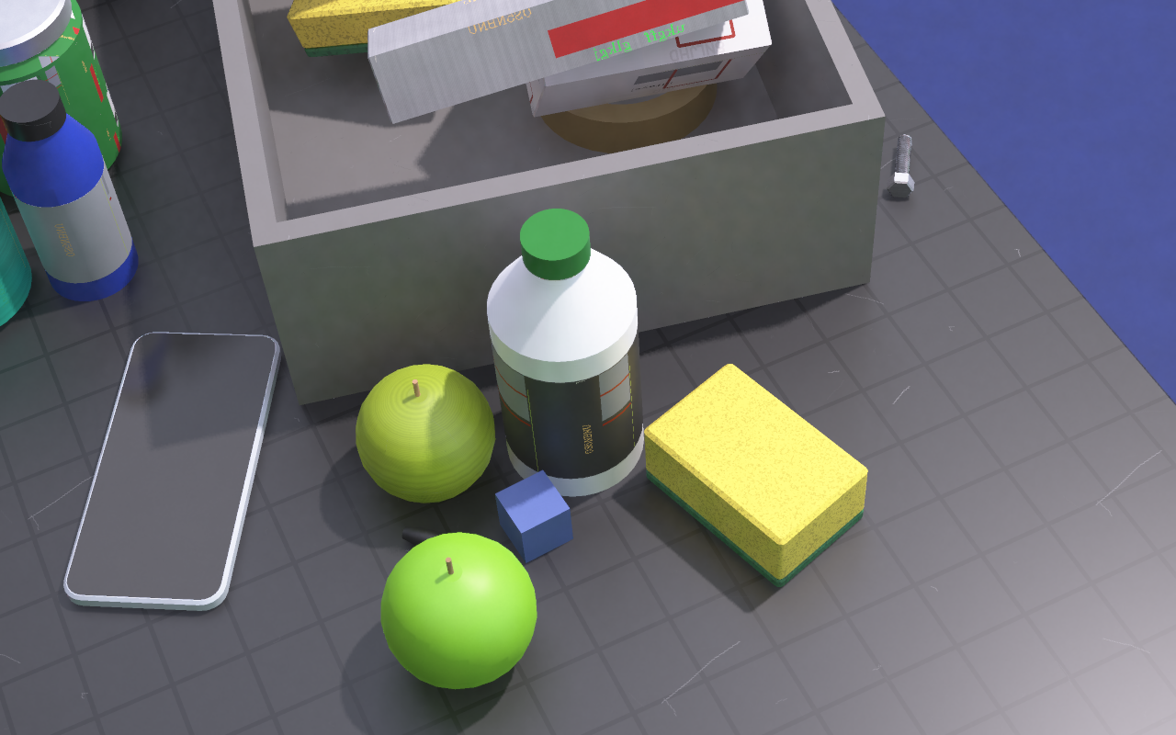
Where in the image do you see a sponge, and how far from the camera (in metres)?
[755, 474], 0.874 metres

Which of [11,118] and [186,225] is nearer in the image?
[11,118]

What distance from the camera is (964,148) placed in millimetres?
2108

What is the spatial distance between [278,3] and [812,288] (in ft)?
1.267

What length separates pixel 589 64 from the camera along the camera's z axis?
0.966 metres

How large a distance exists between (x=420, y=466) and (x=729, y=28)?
28.2 cm

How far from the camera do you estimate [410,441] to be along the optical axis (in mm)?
877

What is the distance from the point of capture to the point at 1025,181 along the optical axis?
2.073 meters

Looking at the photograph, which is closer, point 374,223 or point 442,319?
point 374,223

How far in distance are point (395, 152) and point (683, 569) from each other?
0.315m

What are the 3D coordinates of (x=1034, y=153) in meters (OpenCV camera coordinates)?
(0.491, -0.235, 2.097)

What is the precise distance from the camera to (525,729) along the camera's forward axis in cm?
84.4

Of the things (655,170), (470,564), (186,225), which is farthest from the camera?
(186,225)

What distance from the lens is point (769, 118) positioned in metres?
1.065

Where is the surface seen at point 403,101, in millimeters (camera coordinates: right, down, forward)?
(-91, -131, 940)

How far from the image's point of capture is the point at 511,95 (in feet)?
3.568

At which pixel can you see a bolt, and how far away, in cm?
[901,175], 102.0 cm

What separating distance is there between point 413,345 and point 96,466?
168mm

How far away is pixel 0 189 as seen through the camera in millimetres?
1056
